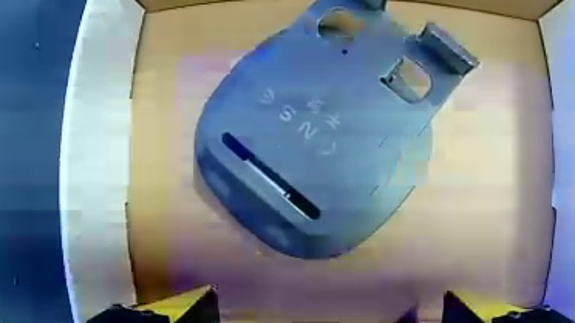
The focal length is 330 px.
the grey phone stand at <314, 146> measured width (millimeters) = 69
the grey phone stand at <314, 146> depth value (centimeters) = 9.9
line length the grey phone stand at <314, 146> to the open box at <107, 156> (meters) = 0.086
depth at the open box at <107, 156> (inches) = 4.3
